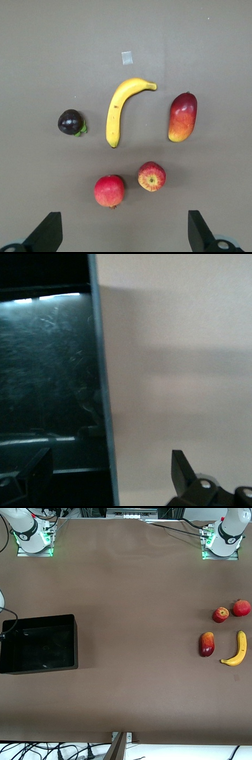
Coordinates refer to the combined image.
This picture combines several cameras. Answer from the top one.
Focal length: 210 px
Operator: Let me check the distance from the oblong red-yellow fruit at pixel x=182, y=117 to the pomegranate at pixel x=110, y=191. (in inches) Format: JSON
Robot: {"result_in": 9.7}
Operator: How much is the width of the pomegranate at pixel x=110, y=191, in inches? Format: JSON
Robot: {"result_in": 3.0}
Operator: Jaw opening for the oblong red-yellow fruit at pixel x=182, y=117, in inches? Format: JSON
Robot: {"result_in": 2.4}
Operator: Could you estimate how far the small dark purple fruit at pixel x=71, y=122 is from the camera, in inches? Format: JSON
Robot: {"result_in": 19.9}
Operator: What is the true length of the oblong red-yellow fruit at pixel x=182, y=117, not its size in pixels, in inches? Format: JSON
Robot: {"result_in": 4.5}
